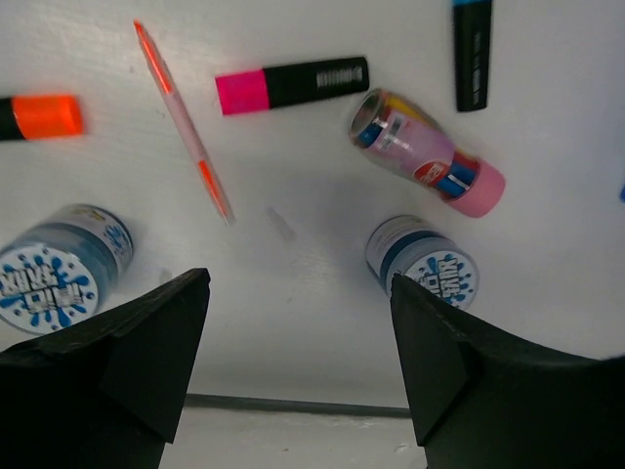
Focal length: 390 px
How far ahead, along the approach direction, is the blue-capped highlighter at x=472, y=14 from the gripper fingers? Answer in a sentence.

Measured along the approach axis, the fingertips are short of the blue-capped highlighter at x=472, y=14 by 20.3 cm.

In this wrist-cam shot, is the blue-capped highlighter at x=472, y=14 on the left or the right side of the fingers? Answer in a sentence.

The blue-capped highlighter at x=472, y=14 is positioned to the gripper's right.

How much reach is still needed along the approach axis to get level with the orange-capped highlighter at x=29, y=117? Answer in a sentence.

The approach-axis offset between the TCP and the orange-capped highlighter at x=29, y=117 is 12.3 cm.

Do you need to move left to be aligned with the orange-capped highlighter at x=29, y=117?

Yes.

